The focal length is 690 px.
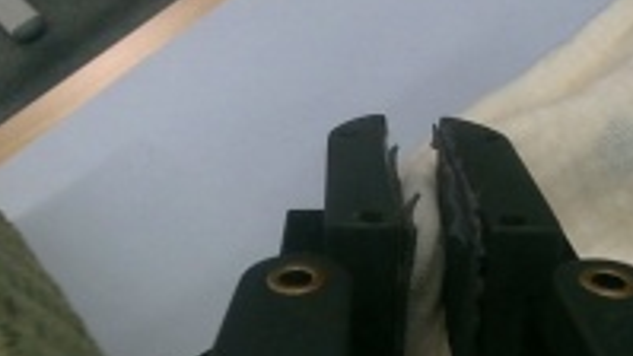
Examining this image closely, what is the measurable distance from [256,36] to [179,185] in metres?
0.097

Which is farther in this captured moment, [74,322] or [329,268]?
[74,322]

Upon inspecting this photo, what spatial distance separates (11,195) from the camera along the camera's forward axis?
0.344 meters

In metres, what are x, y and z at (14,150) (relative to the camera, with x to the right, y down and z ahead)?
(-0.157, -0.014, 0.371)

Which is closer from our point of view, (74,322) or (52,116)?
(74,322)

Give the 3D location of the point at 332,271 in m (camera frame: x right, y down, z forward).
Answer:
(0.002, 0.011, 0.079)

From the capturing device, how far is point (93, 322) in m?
0.298

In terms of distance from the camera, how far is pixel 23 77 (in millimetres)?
1327

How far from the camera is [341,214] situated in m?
0.086

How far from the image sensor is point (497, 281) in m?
0.082

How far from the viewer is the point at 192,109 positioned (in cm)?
35.4

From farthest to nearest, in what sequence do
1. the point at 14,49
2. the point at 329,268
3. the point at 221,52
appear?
the point at 14,49 → the point at 221,52 → the point at 329,268

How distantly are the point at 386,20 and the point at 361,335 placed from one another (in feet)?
0.980

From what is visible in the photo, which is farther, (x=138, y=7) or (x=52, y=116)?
(x=138, y=7)

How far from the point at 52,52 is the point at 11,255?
3.910 feet

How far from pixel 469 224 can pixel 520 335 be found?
0.015 meters

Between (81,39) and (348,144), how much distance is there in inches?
53.55

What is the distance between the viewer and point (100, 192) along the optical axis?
13.20 inches

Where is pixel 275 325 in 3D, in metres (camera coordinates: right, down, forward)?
(-0.004, 0.015, 0.069)

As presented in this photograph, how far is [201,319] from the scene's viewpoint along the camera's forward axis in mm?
290

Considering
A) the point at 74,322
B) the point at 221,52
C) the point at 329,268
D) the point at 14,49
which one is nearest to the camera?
the point at 329,268

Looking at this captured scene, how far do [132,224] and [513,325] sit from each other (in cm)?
26.3

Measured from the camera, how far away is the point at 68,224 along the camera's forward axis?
0.328 meters
